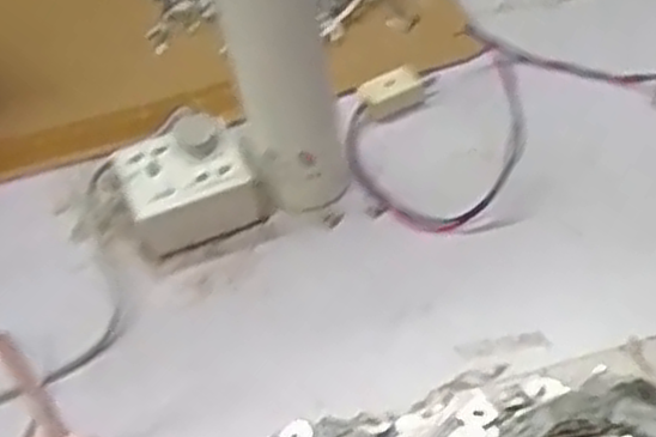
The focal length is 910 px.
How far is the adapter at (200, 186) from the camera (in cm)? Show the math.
Edges: (128, 221), (258, 174)
Real span: about 10.3 cm
Span in the image = sqrt((258 - 128)^2 + (221 - 174)^2) = 138 px
Depth = focal length * real span / span in the image = 910 * 10.3 / 138 = 67.9 cm
